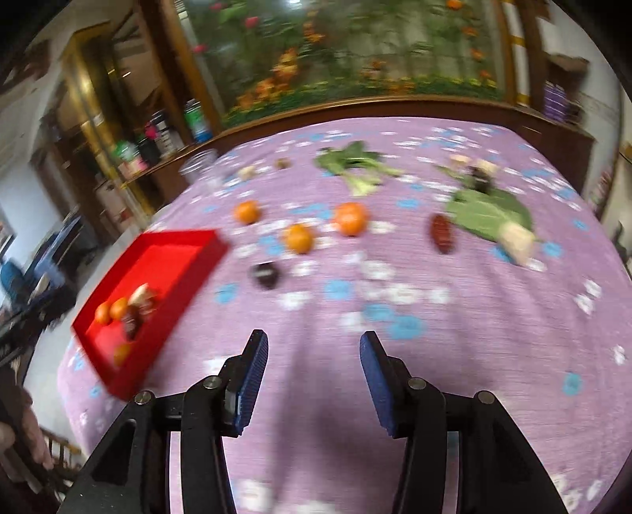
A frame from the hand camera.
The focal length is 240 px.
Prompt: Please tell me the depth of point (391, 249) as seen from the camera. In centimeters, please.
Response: Approx. 23.1 cm

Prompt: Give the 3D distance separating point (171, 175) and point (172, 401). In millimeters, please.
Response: Approx. 1779 mm

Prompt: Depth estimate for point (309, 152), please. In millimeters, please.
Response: Approx. 479 mm

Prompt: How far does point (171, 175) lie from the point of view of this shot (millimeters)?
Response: Approx. 1396 mm

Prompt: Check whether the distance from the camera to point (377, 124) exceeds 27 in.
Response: Nope

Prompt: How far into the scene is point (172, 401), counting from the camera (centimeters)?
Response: Approx. 6.9 cm

